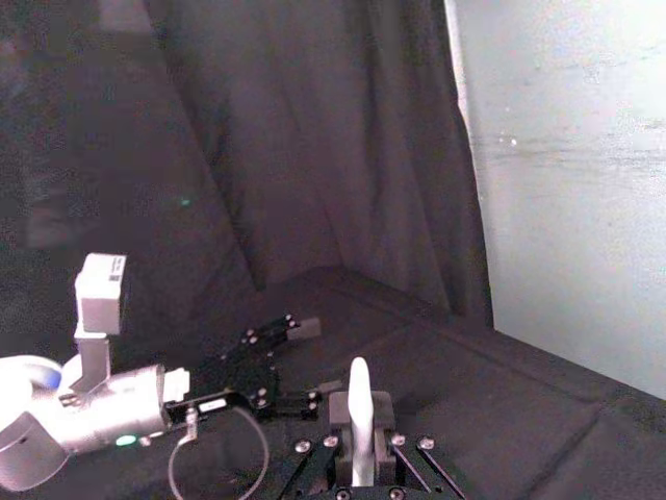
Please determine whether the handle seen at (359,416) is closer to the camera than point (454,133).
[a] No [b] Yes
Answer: [b]
